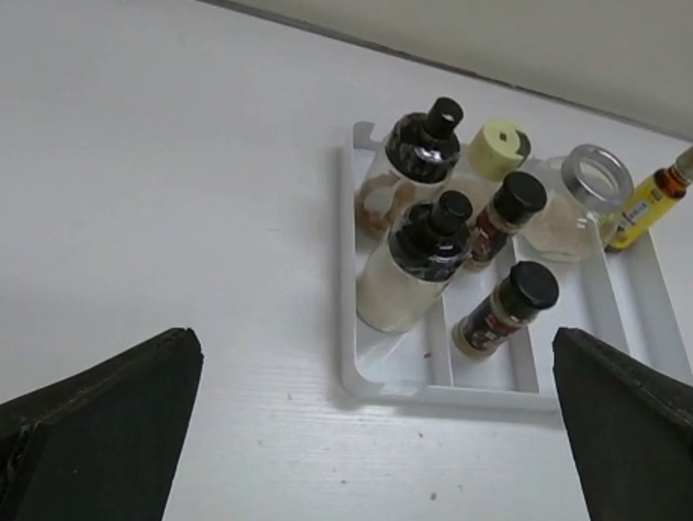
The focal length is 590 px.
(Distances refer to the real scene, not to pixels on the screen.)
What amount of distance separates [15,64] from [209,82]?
158 millimetres

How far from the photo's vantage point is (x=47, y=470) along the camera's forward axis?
8.9 centimetres

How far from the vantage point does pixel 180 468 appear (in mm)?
395

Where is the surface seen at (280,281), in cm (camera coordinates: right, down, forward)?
(-5.3, 1.7, 48.9)

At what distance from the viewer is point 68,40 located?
1.824 feet

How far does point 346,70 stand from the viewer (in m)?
0.650

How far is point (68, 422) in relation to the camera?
0.094 metres

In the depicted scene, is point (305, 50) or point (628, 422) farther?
point (305, 50)

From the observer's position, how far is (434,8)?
66.6 cm

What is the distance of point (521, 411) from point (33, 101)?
483mm

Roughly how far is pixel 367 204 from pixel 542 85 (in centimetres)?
37.8

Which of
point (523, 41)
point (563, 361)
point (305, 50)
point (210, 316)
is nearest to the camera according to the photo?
point (563, 361)

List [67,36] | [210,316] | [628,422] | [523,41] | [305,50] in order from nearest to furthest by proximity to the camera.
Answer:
1. [628,422]
2. [210,316]
3. [67,36]
4. [305,50]
5. [523,41]

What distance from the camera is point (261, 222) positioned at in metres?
0.515

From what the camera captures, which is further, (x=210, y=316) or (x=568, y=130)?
(x=568, y=130)

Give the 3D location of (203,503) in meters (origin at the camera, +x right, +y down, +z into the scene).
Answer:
(-0.093, 0.158, 0.388)

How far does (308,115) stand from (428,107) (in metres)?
0.143

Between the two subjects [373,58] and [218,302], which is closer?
[218,302]

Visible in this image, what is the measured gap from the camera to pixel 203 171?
0.524 m

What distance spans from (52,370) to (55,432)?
352 mm

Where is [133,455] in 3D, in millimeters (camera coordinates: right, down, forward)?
(-41, 38, 116)

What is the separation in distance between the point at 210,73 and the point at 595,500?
0.555 meters

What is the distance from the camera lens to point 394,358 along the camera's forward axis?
1.578ft
